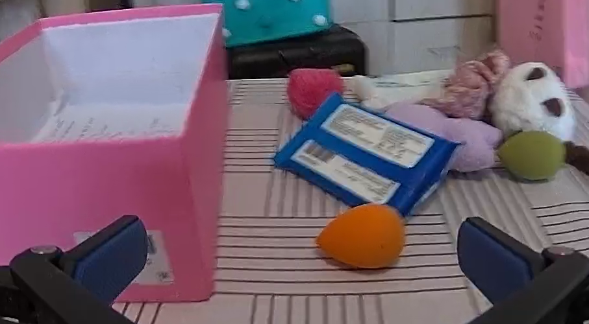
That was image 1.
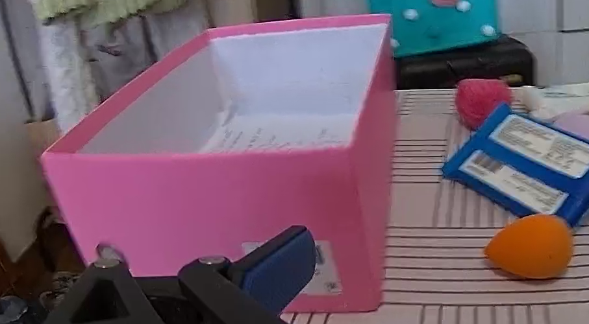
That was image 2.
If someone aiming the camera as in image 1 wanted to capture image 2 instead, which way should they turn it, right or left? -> left
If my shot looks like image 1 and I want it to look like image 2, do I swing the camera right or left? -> left
